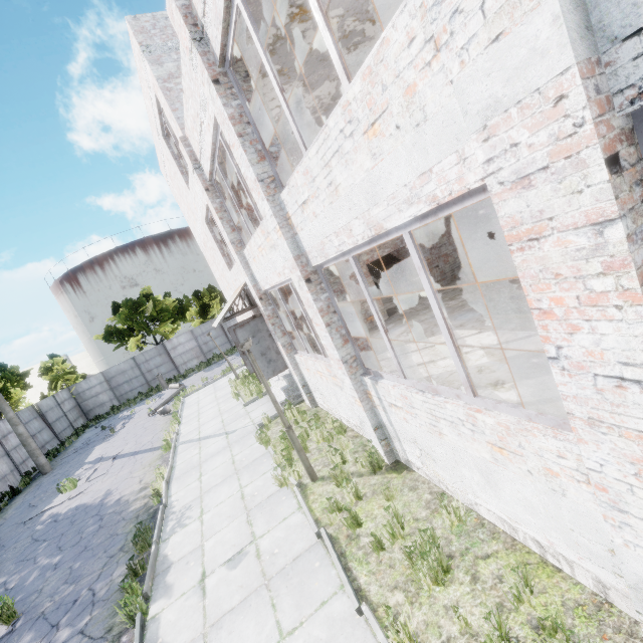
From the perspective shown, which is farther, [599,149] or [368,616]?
[368,616]

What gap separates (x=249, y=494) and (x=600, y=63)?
844 cm

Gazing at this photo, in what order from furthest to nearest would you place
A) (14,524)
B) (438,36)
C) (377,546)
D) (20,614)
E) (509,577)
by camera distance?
(14,524) > (20,614) > (377,546) > (509,577) > (438,36)

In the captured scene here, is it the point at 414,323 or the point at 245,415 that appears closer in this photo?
the point at 414,323

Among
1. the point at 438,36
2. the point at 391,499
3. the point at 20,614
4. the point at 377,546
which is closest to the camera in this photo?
the point at 438,36

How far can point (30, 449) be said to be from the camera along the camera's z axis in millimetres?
17766

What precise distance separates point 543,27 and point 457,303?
9238 millimetres

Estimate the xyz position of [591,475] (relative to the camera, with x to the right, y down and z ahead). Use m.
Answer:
(1.99, 1.14, 2.37)

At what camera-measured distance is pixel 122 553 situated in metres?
7.48

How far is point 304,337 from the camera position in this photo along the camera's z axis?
11.1 meters

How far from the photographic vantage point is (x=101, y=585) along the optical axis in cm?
670

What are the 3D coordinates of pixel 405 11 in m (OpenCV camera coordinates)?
(0.57, -2.11, 2.19)

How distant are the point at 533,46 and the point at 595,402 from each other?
2063 millimetres

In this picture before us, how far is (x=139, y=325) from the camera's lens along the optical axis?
3256 centimetres

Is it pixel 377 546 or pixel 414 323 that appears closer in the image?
pixel 377 546

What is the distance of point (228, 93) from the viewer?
5.25 meters

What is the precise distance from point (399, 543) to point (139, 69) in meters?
14.6

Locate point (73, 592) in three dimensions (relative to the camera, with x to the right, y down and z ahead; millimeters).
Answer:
(-5308, 5803, 6891)

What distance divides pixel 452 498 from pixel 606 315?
13.8ft

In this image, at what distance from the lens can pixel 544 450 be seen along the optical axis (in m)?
2.94

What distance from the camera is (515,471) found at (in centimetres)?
342

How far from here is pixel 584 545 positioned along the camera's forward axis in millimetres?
3047

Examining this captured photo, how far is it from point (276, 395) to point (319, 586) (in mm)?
8054
